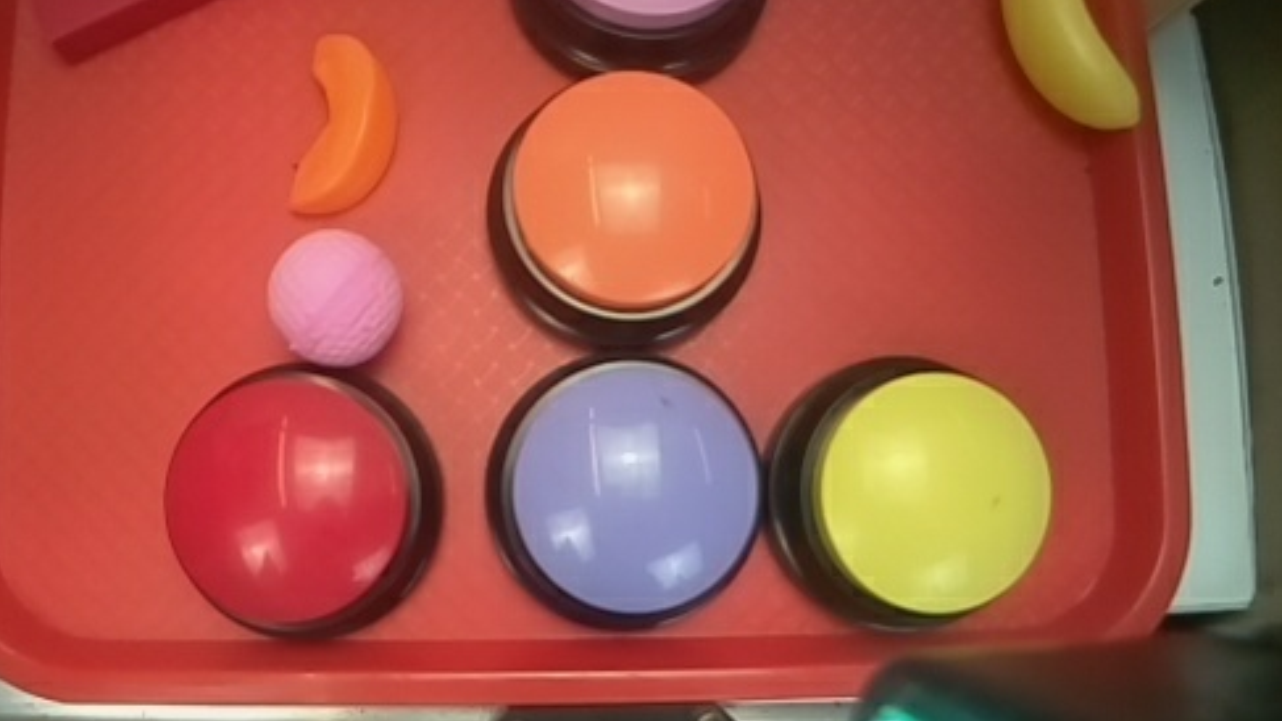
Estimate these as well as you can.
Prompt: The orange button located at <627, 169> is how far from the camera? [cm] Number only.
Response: 25.1

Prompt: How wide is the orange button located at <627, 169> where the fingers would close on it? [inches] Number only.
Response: 2.8

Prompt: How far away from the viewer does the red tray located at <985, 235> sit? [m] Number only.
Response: 0.288

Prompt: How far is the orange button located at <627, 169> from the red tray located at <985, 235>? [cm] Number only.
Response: 13.1

